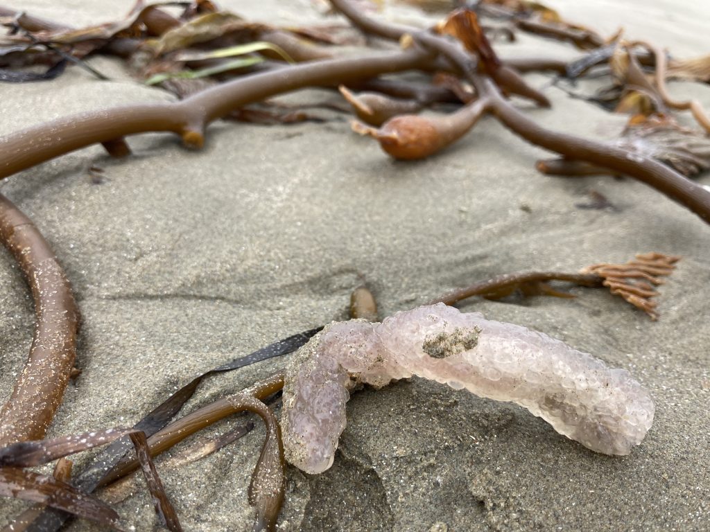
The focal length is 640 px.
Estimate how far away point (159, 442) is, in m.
0.186
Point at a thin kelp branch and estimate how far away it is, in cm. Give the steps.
Location: (593, 275)
Endpoints: (427, 303), (672, 271)
Apparent size = √((672 − 427)² + (303 − 271)²) = 247 px
Real size ≈ 9.8 cm
Distance from the camera = focal length × real size / apparent size = 640 × 9.8 / 247 = 25.4 cm
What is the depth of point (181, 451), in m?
0.188
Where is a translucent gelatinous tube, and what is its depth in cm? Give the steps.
Location: (457, 366)
Endpoints: (288, 372), (648, 394)
Apparent size = √((648 − 288)² + (394 − 372)²) = 361 px
Real size ≈ 10.3 cm
Distance from the camera = focal length × real size / apparent size = 640 × 10.3 / 361 = 18.3 cm
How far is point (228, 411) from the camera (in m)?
0.194
